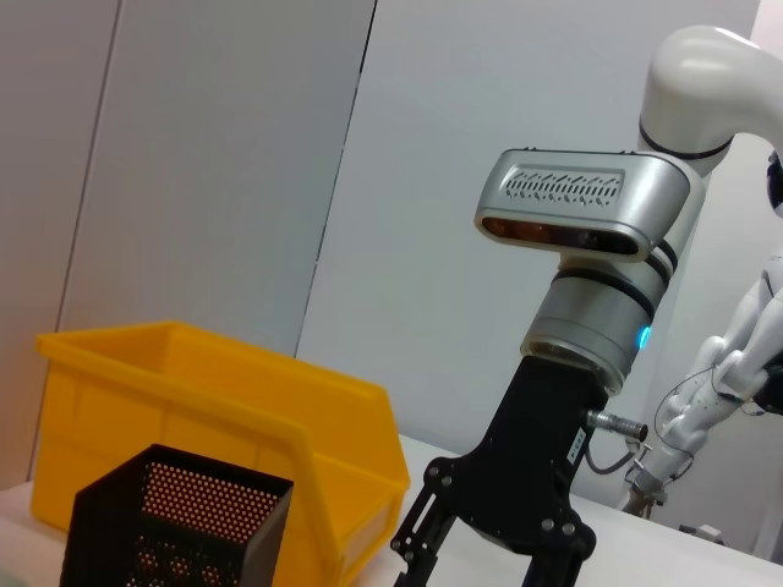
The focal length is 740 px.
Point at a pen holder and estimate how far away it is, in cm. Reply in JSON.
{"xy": [171, 527], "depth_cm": 28.6}
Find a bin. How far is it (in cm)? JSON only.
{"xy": [220, 415], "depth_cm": 41.7}
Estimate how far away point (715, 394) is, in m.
1.795
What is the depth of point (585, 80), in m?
0.796
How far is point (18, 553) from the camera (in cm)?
44.3
